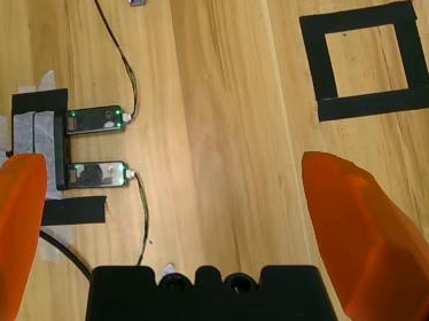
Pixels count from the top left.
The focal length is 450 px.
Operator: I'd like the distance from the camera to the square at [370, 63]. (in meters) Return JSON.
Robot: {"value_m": 0.426}
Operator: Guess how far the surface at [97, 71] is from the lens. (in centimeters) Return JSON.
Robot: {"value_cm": 42.1}
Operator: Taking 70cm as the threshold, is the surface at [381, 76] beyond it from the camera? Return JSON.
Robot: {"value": false}
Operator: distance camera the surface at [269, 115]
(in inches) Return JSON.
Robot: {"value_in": 16.5}
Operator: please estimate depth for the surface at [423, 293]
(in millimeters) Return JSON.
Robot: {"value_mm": 100}
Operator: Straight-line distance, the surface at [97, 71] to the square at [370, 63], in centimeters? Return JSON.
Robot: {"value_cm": 25.4}
